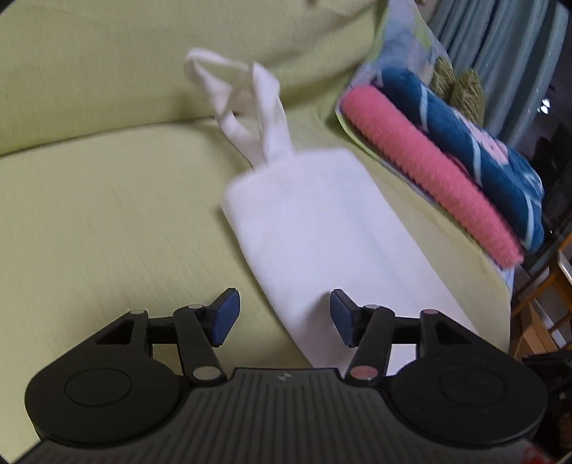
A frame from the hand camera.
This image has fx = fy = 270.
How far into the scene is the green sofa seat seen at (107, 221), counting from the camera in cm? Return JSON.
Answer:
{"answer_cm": 18.3}
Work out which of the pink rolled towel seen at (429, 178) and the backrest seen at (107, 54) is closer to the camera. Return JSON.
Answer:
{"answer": "backrest"}
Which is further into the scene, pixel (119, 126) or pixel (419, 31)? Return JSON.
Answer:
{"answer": "pixel (419, 31)"}
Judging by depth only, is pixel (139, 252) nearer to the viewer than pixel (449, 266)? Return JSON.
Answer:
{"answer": true}
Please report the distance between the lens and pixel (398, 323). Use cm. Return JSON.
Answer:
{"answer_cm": 9.0}
